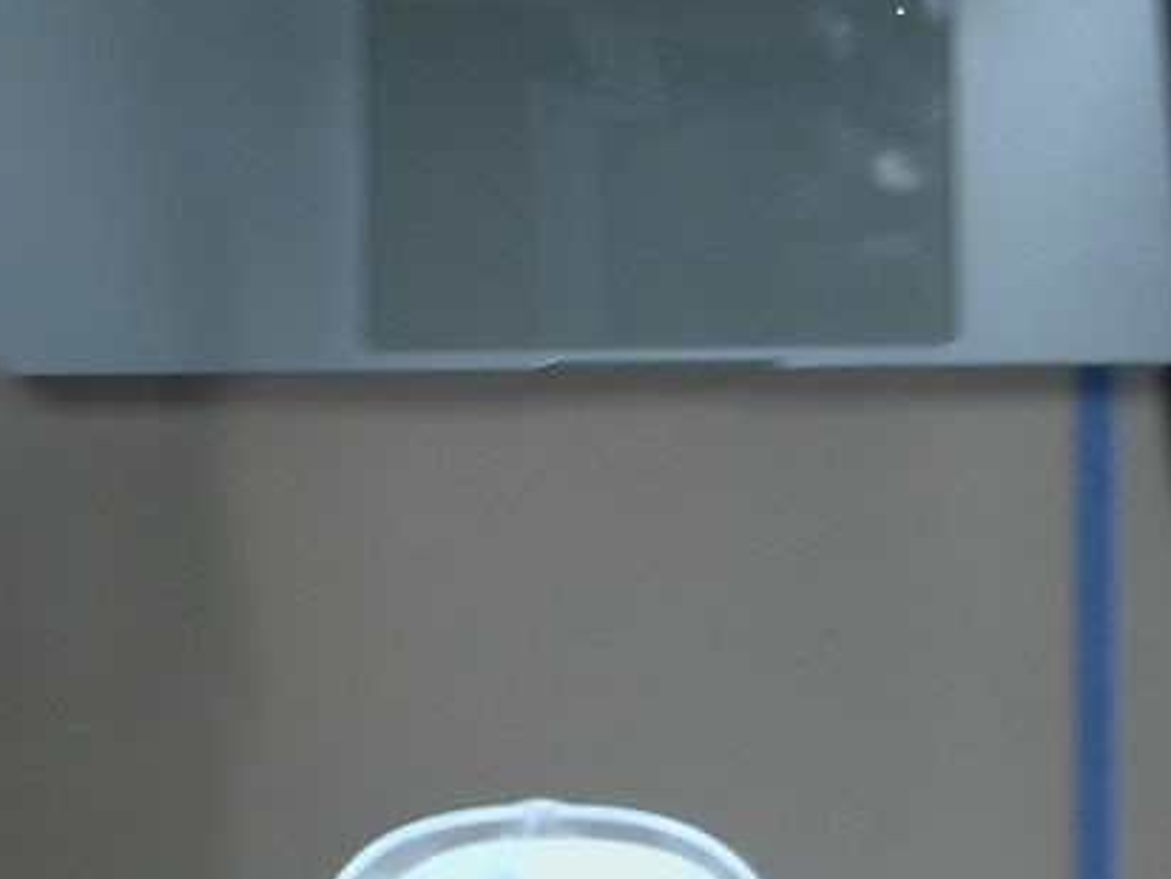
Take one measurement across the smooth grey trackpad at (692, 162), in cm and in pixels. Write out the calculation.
Actual size ≈ 13.4 cm
Edge pixels: (370, 162), (947, 162)
Size in pixels = 947 - 370 = 577 px
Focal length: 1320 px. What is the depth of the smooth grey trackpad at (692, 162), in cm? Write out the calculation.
Depth = focal length · actual size / size in pixels = 1320 · 13.4 / 577 = 30.7 cm
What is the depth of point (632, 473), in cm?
30.4
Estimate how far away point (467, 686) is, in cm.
30.0
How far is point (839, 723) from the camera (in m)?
0.305
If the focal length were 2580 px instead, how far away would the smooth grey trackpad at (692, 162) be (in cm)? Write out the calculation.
Depth = focal length · actual size / size in pixels = 2580 · 13.4 / 577 = 59.9 cm
